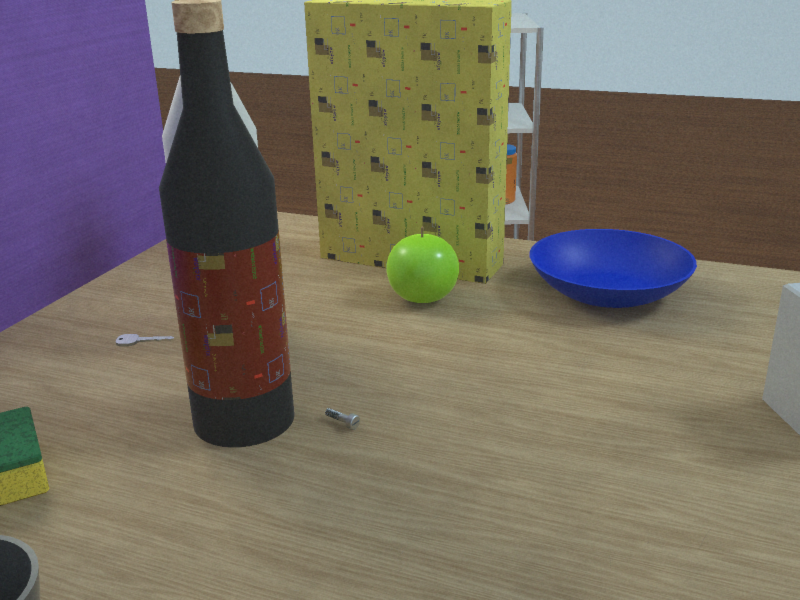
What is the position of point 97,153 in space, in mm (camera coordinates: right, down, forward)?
(-358, -173, 1012)

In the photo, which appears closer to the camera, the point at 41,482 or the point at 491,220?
the point at 41,482

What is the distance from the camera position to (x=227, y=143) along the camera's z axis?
1.774ft

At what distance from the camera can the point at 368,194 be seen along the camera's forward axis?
88.6 centimetres

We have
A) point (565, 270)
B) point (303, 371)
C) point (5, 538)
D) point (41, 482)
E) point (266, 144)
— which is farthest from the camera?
point (266, 144)

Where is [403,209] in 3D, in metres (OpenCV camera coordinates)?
(0.004, -0.093, 0.876)

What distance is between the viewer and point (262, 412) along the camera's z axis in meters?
0.611

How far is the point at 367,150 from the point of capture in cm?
86.6

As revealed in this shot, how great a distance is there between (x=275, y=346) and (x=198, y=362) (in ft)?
0.177

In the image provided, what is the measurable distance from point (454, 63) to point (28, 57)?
1.485 feet

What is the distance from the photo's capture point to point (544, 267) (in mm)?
855

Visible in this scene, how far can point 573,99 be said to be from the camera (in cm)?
479.6

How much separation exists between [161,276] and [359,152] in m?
0.248

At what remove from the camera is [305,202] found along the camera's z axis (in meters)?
3.225

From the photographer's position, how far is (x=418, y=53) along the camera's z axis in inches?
31.62

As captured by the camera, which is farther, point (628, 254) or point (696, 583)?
point (628, 254)

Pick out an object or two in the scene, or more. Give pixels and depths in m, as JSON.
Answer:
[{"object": "key", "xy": [136, 339], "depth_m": 0.768}, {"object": "box", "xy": [410, 126], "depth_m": 0.836}]

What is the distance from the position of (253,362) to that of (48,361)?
0.824 ft
